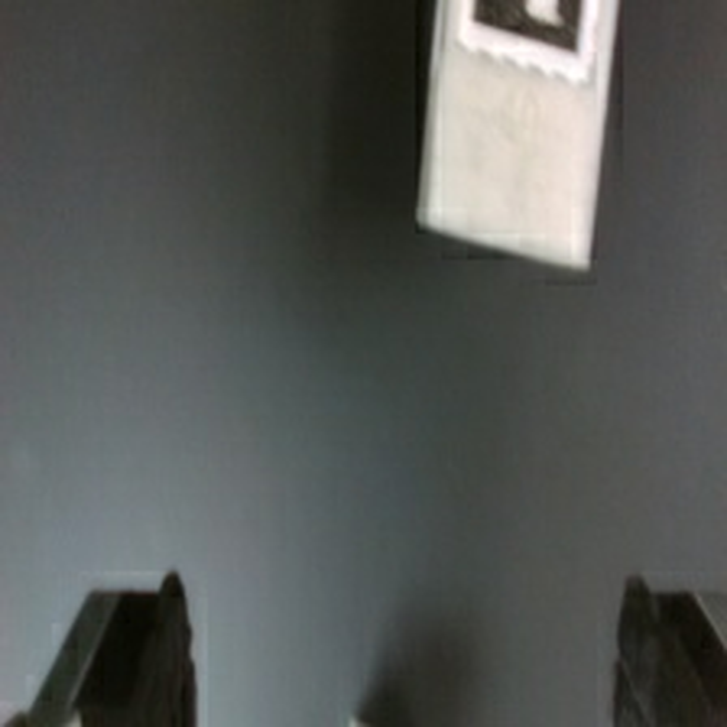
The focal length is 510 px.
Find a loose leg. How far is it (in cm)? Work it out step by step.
Location: (520, 137)
Endpoints: (421, 116), (601, 136)
Size in pixels = sqrt((601 - 421)**2 + (136 - 116)**2) = 181 px
Actual size ~ 3.4 cm
Distance = focal length * actual size / size in pixels = 510 * 3.4 / 181 = 9.6 cm
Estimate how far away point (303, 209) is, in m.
0.13
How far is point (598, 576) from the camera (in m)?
0.13
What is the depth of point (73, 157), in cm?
13.1
